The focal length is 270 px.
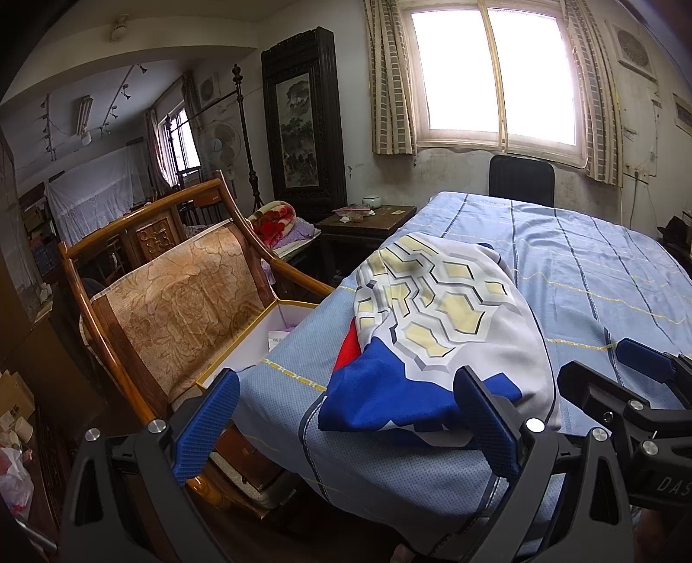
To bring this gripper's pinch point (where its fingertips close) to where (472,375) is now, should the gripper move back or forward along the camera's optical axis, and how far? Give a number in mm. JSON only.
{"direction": "back", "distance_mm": 35}

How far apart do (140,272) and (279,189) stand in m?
1.699

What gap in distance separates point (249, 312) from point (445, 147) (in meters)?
1.510

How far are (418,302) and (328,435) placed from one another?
0.144 meters

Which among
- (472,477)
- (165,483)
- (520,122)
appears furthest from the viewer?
(520,122)

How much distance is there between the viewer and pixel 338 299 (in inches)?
14.36

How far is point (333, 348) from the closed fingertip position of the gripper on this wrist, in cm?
15.5

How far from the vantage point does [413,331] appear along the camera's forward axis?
0.218 metres

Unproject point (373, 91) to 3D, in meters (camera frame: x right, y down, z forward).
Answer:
(0.168, -1.294, 1.339)

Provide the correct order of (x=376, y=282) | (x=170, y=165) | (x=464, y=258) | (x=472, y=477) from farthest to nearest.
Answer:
1. (x=170, y=165)
2. (x=376, y=282)
3. (x=464, y=258)
4. (x=472, y=477)

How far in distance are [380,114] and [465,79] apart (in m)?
0.630

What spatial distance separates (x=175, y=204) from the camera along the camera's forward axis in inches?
23.46

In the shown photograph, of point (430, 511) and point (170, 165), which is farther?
point (170, 165)

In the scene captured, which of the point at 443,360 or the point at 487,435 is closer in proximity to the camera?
the point at 487,435

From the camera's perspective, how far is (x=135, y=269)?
1.796 feet

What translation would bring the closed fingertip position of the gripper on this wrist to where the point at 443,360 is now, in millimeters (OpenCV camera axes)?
(72, 14, 56)

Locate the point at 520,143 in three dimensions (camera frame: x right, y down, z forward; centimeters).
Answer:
(105.3, -91.6, 118.0)

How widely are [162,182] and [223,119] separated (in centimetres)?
195.1

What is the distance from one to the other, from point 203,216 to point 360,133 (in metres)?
2.059

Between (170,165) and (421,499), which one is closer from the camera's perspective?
(421,499)

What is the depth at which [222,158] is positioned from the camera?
6.630 feet

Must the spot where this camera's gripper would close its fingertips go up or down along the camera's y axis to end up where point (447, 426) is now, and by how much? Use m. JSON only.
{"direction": "down", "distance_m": 0.053}

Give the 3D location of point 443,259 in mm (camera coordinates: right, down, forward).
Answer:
(98, -36, 257)

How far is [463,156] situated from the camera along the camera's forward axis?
1400 millimetres

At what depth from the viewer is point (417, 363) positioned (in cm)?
19.3

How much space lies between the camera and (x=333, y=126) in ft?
5.286

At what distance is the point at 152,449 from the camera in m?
0.052
